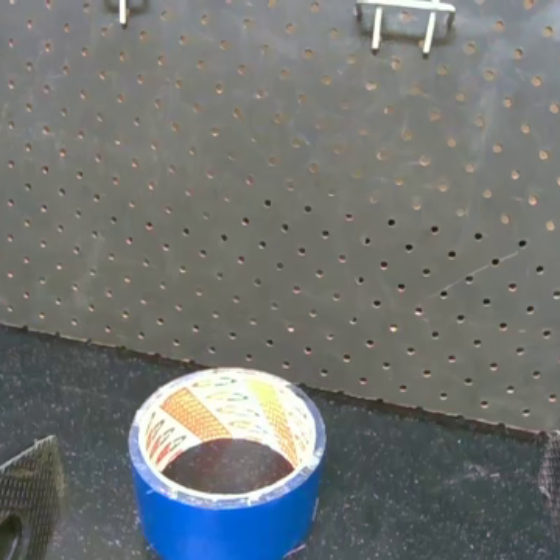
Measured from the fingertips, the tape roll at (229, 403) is 18.8 centimetres away.
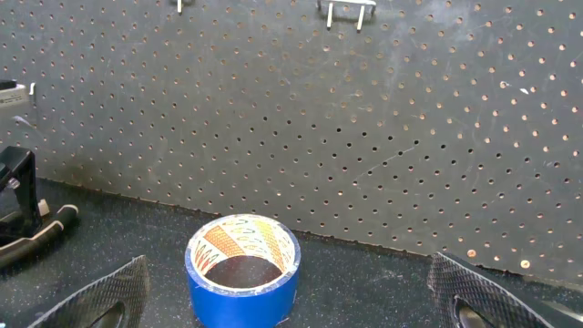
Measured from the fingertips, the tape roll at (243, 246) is 19.9 centimetres away.
